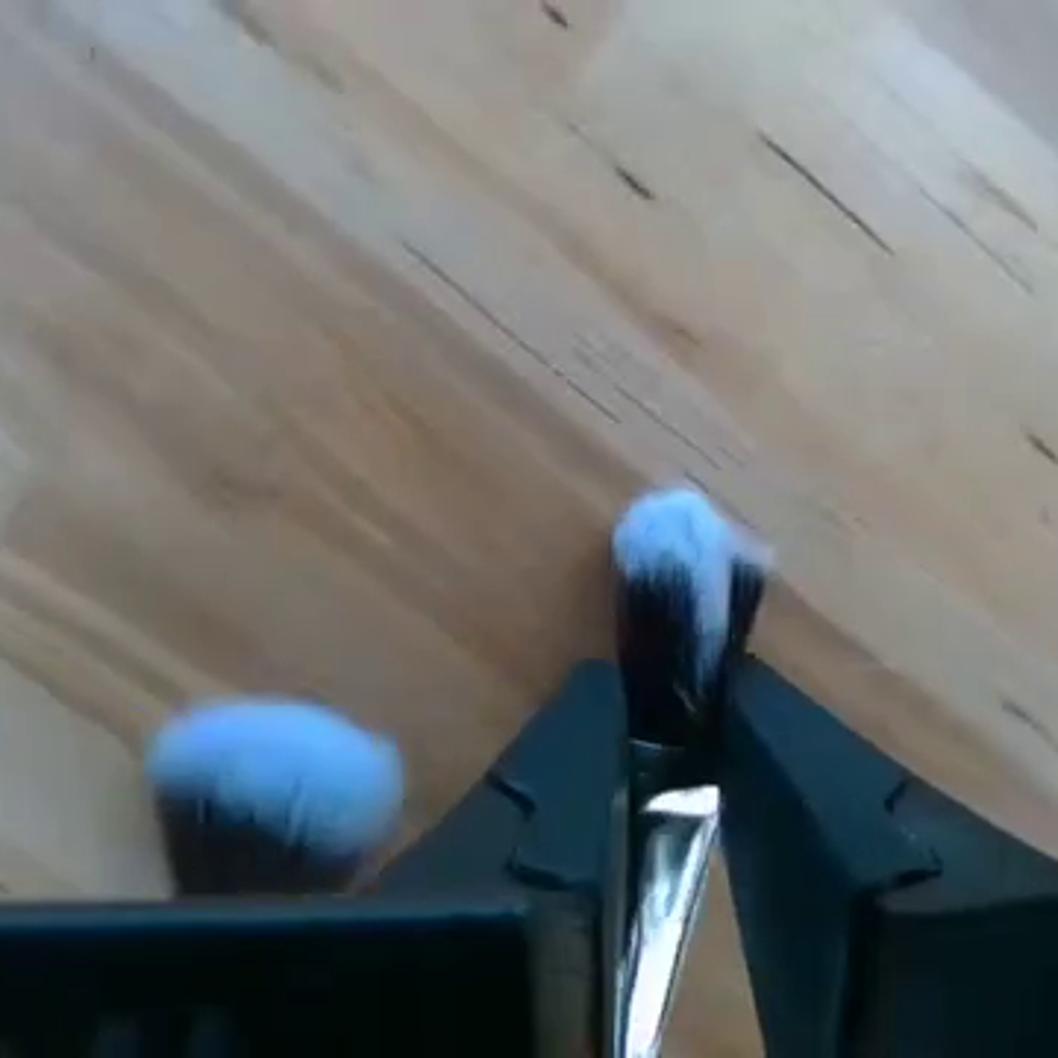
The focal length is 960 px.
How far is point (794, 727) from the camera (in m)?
0.085
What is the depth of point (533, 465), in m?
0.101
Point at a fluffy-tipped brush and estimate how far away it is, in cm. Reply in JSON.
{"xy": [277, 780], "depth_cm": 9.5}
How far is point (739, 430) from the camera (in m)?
0.103
